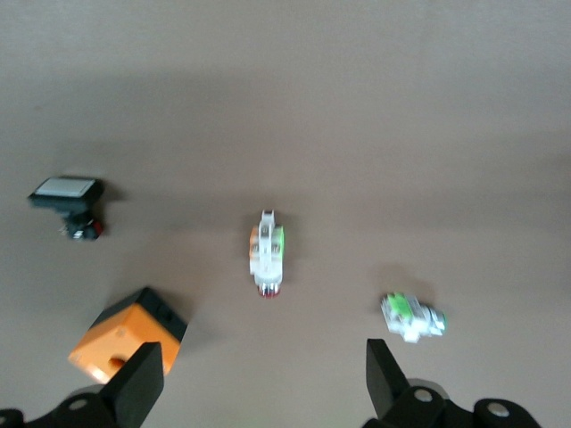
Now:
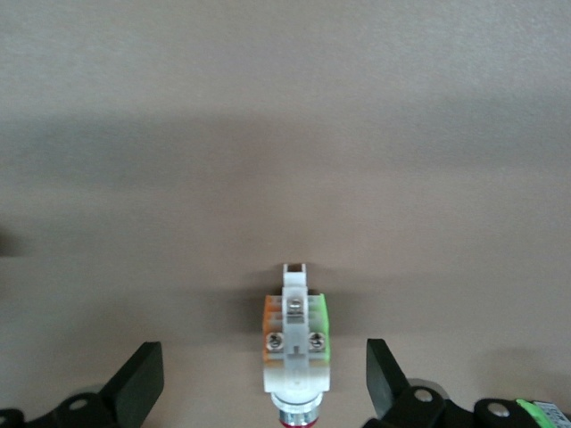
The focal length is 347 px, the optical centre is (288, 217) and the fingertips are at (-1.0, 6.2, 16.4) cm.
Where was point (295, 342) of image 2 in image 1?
[265, 248]
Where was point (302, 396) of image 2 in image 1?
[268, 276]
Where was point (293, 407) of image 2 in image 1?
[264, 282]
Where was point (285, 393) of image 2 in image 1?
[260, 274]
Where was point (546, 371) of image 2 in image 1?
[412, 277]
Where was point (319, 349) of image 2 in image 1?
[277, 252]
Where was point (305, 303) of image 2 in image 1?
[270, 228]
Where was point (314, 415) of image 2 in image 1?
[276, 289]
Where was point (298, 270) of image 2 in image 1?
[269, 213]
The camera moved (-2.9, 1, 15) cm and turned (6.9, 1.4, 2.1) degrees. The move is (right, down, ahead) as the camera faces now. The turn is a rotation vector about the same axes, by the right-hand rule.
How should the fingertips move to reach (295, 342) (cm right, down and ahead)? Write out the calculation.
Same point in image 1: (265, 248)
Lens distortion: small
With the camera's turn undone = (265, 248) rotated by (-6.9, -1.4, -2.1) degrees = (258, 292)
Disparity in y = 292 - 342 = -50 px
Pixels from centre = 292 - 217 = 75 px
Depth = (focal length * move down - pixels from centre * move ahead) / disparity = (347 * 1 - 75 * 15) / (-50) = (347 - 1125) / (-50) = -778 / (-50) = 15.6 cm
Right of the camera = (x - centre x) * depth / focal length = (295 - 288) * 15.6 / 347 = 0.3 cm
Down from the camera = (y - centre y) * depth / focal length = (342 - 217) * 15.6 / 347 = 5.6 cm
From the fingertips = (right, down, depth) - fingertips = (0.3, 5.6, 15.6) - (-1.0, 6.2, 16.4) = (1.3, -0.6, -0.8) cm
If I closed now, would that point be between the fingertips? yes
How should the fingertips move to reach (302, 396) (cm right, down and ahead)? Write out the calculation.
Same point in image 1: (268, 276)
Lens distortion: small
With the camera's turn undone = (268, 276) rotated by (-6.9, -1.4, -2.1) degrees = (262, 321)
Disparity in y = 321 - 396 = -75 px
Pixels from centre = 321 - 217 = 104 px
Depth = (focal length * move down - pixels from centre * move ahead) / disparity = (347 * 1 - 104 * 15) / (-75) = (347 - 1560) / (-75) = -1213 / (-75) = 16.2 cm
Right of the camera = (x - centre x) * depth / focal length = (302 - 288) * 16.2 / 347 = 0.7 cm
Down from the camera = (y - centre y) * depth / focal length = (396 - 217) * 16.2 / 347 = 8.4 cm
From the fingertips = (right, down, depth) - fingertips = (0.7, 8.4, 16.2) - (-1.0, 6.2, 16.4) = (1.7, 2.2, -0.2) cm
If I closed now, would that point be between the fingertips? no
